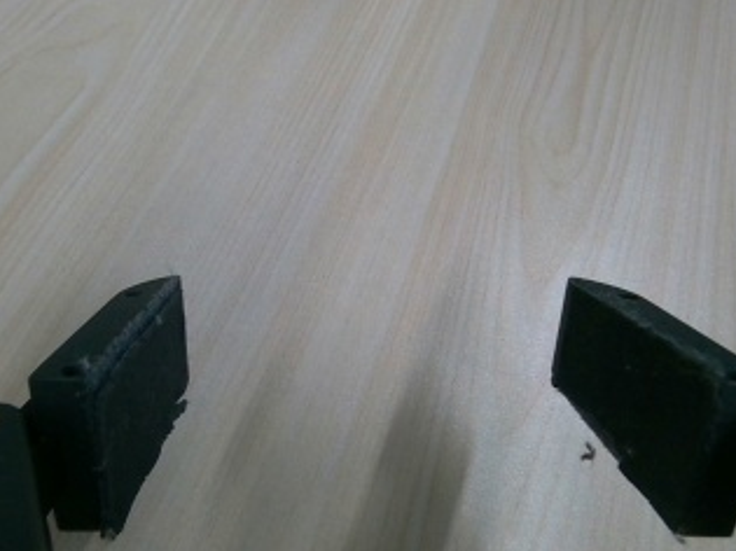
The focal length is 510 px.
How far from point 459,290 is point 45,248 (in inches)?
4.72

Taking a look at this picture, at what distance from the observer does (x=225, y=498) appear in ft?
0.39

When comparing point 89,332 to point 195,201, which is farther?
point 195,201

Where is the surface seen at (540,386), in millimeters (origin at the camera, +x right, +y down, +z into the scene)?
(46, 30, 139)

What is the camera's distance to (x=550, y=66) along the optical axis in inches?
7.62

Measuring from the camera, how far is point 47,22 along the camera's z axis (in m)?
0.18

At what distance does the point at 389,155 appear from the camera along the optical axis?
0.17 meters

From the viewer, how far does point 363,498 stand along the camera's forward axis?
122 millimetres

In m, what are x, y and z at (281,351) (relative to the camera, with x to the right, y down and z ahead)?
(-0.023, 0.020, 0.134)

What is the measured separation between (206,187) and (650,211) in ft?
0.46

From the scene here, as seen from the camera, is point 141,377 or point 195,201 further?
point 195,201

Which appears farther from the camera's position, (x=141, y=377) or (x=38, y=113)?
(x=38, y=113)

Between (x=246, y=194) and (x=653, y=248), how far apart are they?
0.13m

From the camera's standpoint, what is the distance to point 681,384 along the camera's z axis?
0.233ft

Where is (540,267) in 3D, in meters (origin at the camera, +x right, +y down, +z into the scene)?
(0.051, -0.002, 0.155)

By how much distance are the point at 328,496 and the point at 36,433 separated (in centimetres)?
7.5

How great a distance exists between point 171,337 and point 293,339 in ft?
0.17

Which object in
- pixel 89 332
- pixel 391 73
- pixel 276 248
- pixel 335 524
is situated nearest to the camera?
pixel 89 332

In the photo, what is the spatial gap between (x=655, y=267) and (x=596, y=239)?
1.9 centimetres

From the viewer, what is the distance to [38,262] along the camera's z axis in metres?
0.14

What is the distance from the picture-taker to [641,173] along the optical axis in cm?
17.6

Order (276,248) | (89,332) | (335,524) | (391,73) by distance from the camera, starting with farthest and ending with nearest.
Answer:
(391,73), (276,248), (335,524), (89,332)

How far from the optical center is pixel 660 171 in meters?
0.18
